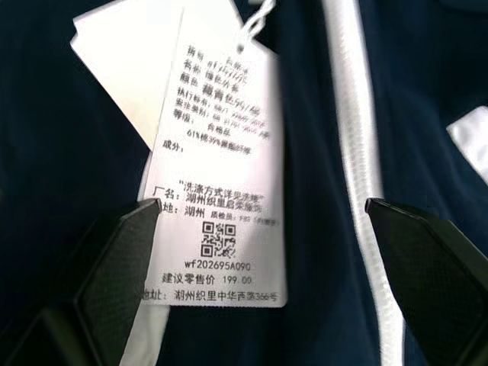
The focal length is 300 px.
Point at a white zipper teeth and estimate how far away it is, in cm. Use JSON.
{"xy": [354, 107], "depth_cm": 12.9}
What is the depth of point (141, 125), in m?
0.104
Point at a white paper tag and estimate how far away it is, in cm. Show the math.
Location: (216, 177)
Endpoints: (214, 305), (217, 23)
Apparent span = sqrt((217 - 214)^2 + (305 - 23)^2) = 282 px
True span ≈ 11.1 cm
Distance = focal length * true span / apparent span = 300 * 11.1 / 282 = 11.8 cm
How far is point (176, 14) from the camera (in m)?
0.116
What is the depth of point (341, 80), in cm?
13.1
